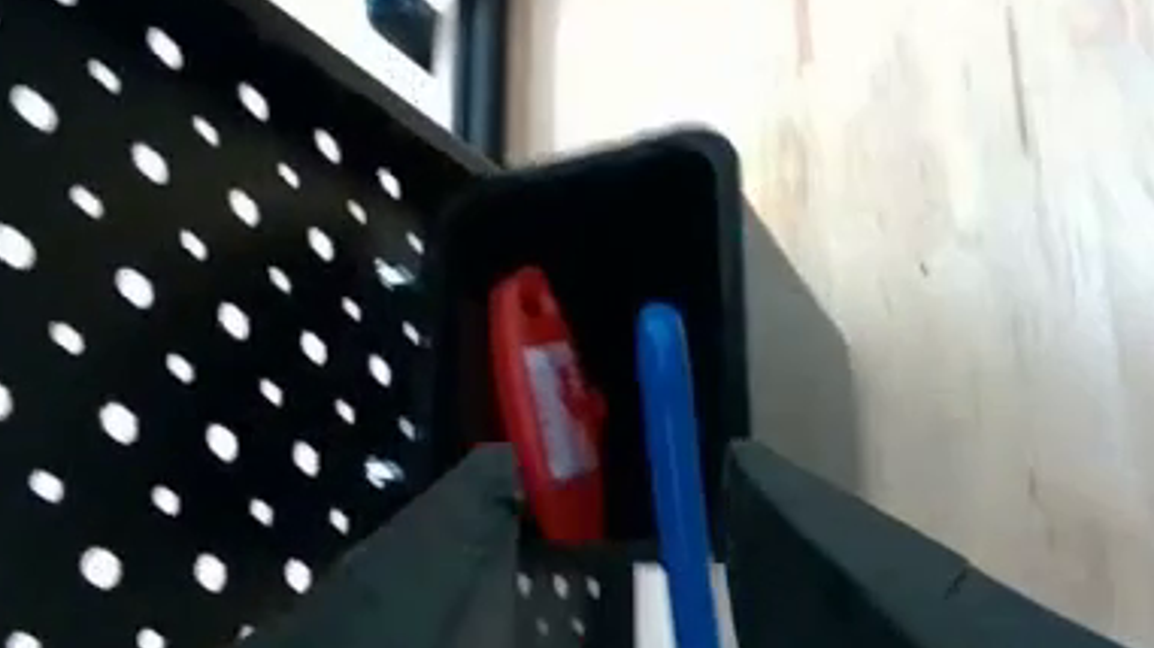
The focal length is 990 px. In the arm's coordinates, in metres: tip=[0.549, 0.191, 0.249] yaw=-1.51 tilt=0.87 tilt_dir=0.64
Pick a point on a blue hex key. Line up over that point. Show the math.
Blue hex key: pixel (673, 567)
Where the gripper would land: (1014, 597)
Gap right in the picture ≈ -0.029 m
Gap up in the picture ≈ -0.001 m
Picture right, in the arm's axes = (cos(yaw), sin(yaw)) = (cos(-1.51), sin(-1.51)) = (0.061, -0.998)
Picture up, in the arm's axes = (-sin(yaw), cos(yaw)) = (0.998, 0.061)
Move = gap right × picture right + gap up × picture up = -0.029 × (0.061, -0.998) + (-0.001) × (0.998, 0.061) = (-0.003, 0.029) m
New position = tip + move = (0.549, 0.191) + (-0.003, 0.029) = (0.546, 0.220) m
Length of the move = √((-0.003)² + 0.029²) = 0.029 m
Lined up already (within 0.02 m)? 0.029 ≥ 0.02, so no
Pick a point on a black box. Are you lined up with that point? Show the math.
Black box: pixel (610, 261)
Where the gripper would land: (1014, 597)
Gap right in the picture ≈ -0.058 m
Gap up in the picture ≈ 0.077 m
Picture right, in the arm's axes = (cos(yaw), sin(yaw)) = (cos(-1.51), sin(-1.51)) = (0.061, -0.998)
Picture up, in the arm's axes = (-sin(yaw), cos(yaw)) = (0.998, 0.061)
Move = gap right × picture right + gap up × picture up = -0.058 × (0.061, -0.998) + 0.077 × (0.998, 0.061) = (0.073, 0.063) m
New position = tip + move = (0.549, 0.191) + (0.073, 0.063) = (0.622, 0.254) m
Length of the move = √(0.073² + 0.063²) = 0.096 m
Lined up (within 0.02 m)? 0.096 ≥ 0.02, so no
